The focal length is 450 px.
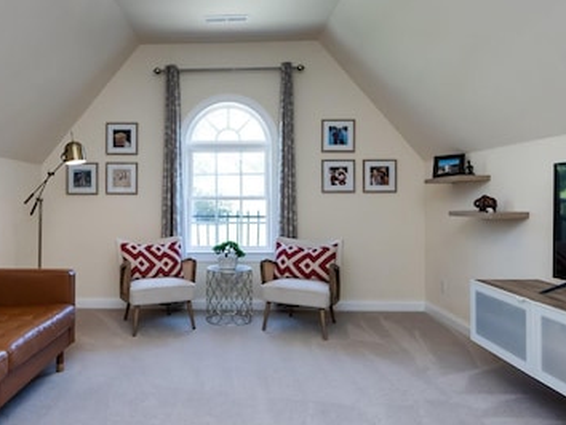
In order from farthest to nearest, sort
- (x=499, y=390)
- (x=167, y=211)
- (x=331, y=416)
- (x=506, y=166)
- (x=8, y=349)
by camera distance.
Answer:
(x=167, y=211) > (x=506, y=166) > (x=499, y=390) > (x=331, y=416) > (x=8, y=349)

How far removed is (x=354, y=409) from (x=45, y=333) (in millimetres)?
1875

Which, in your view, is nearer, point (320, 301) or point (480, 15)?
point (480, 15)

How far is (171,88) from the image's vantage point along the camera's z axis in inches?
183

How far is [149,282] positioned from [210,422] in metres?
1.90

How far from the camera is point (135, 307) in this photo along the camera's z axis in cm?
392

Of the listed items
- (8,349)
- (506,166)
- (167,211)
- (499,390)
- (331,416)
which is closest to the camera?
(8,349)

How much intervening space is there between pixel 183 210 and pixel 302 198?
4.29ft

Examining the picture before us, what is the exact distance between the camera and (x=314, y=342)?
389 cm

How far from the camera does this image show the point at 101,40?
3826 mm

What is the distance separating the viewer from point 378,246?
5047 millimetres

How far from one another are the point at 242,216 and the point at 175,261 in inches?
40.0

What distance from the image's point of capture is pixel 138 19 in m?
3.99

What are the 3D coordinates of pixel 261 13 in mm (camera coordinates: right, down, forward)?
(-222, -1808, 4038)

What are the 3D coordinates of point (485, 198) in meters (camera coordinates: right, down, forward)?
(1.48, -0.11, 3.71)

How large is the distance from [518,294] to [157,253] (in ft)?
9.76

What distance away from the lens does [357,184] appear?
5012 mm

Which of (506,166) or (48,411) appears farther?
(506,166)

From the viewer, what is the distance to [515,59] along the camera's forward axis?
289cm

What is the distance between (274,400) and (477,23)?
2553 mm

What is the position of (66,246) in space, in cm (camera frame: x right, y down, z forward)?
(-239, 38, 461)

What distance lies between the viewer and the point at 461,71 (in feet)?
11.0

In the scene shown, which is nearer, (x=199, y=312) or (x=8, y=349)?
(x=8, y=349)
